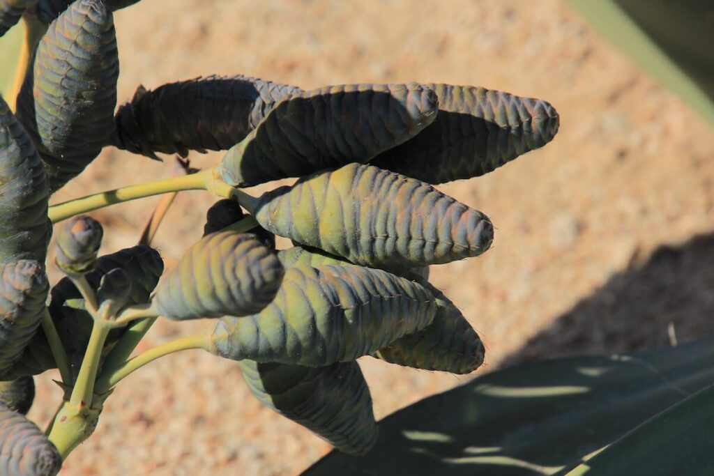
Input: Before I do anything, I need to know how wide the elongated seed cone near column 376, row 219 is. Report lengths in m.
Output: My estimate is 0.025 m.
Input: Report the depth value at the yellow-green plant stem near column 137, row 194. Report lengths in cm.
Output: I'd say 39.9 cm.
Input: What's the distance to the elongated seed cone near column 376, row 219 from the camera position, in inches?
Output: About 14.6 in.
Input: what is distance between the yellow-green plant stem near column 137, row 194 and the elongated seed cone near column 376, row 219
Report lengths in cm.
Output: About 7.3 cm.
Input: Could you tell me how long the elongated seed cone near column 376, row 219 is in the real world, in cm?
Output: I'd put the elongated seed cone near column 376, row 219 at 6.2 cm.
